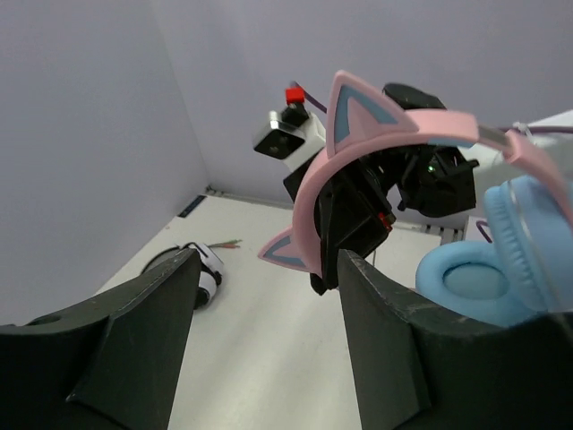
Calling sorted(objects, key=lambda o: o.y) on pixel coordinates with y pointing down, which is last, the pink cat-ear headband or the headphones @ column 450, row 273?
the headphones
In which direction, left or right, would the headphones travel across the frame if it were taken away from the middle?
right
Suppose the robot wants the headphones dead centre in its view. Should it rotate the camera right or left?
right
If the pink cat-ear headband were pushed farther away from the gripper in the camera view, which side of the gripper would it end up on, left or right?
right
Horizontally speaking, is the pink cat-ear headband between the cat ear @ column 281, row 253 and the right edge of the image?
yes
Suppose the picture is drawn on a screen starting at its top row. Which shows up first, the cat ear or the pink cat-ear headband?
the pink cat-ear headband
